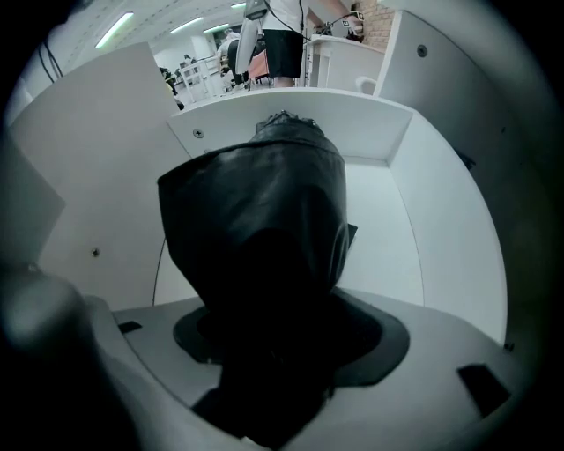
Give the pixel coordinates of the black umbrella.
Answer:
(264, 203)

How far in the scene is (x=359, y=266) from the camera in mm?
114

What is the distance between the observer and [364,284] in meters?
0.107

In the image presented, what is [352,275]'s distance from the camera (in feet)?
0.366

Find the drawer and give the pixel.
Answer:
(415, 229)

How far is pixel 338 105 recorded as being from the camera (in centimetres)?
10.1

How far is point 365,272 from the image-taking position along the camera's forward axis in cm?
11.1
